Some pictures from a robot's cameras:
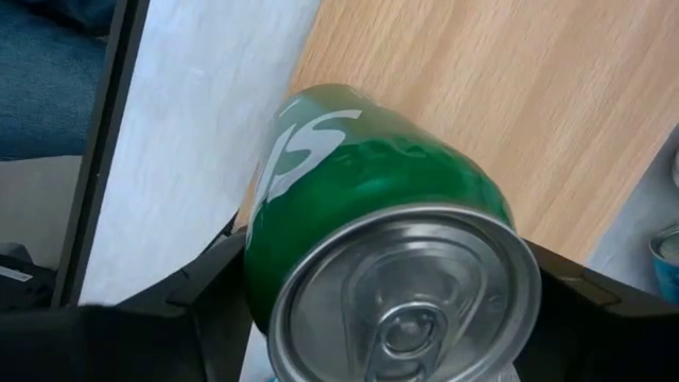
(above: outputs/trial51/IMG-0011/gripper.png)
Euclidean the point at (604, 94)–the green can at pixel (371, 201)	18 centimetres.
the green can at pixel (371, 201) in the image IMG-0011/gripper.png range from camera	7 centimetres.
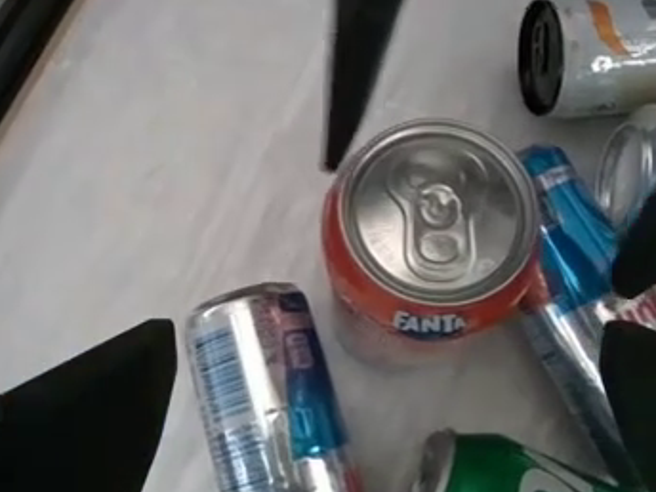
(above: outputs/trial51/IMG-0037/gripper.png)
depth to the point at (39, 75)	32 centimetres.
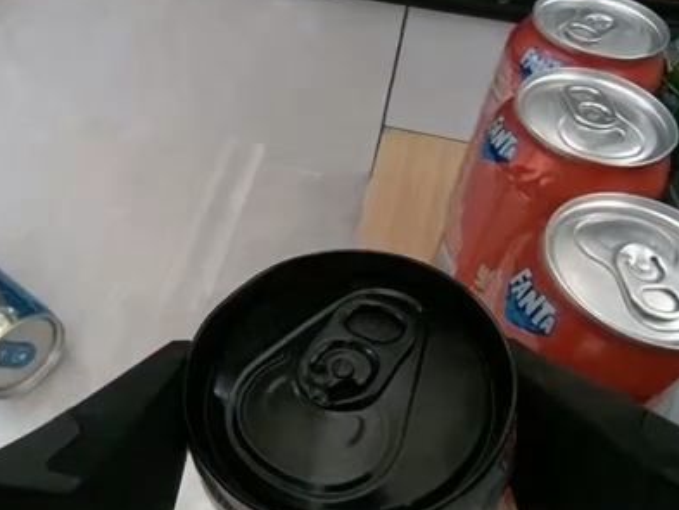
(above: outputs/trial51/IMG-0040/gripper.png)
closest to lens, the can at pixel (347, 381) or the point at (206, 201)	The can at pixel (347, 381).
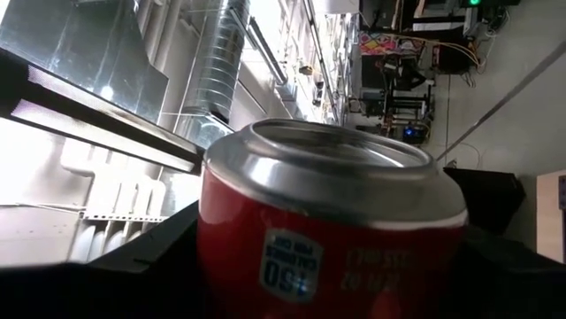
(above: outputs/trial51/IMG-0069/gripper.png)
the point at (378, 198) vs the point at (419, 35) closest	The point at (378, 198).
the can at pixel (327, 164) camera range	7 centimetres.
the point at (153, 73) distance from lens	173 centimetres.
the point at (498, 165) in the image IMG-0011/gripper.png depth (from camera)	18 centimetres.
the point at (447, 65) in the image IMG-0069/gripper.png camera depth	376 centimetres.
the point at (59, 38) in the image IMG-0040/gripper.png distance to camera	50 centimetres.
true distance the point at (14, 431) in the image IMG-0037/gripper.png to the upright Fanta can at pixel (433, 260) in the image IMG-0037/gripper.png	11 centimetres.
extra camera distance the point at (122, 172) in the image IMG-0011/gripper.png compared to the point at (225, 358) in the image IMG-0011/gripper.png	15 centimetres.
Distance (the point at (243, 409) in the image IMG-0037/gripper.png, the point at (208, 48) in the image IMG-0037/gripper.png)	19 centimetres.
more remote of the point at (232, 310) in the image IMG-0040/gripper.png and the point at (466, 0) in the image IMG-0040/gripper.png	The point at (466, 0) in the image IMG-0040/gripper.png.
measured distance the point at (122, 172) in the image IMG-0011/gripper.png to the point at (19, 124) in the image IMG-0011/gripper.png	19 centimetres.
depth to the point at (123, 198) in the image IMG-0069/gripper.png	168 centimetres.
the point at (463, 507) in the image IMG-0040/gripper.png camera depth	8 centimetres.
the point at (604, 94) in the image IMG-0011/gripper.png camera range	18 centimetres.
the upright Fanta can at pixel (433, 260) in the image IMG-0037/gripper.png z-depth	16 centimetres.
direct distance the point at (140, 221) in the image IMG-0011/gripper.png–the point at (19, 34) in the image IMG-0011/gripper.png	25 centimetres.
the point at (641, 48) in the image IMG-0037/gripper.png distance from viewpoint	26 centimetres.
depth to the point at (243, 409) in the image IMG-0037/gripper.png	22 centimetres.
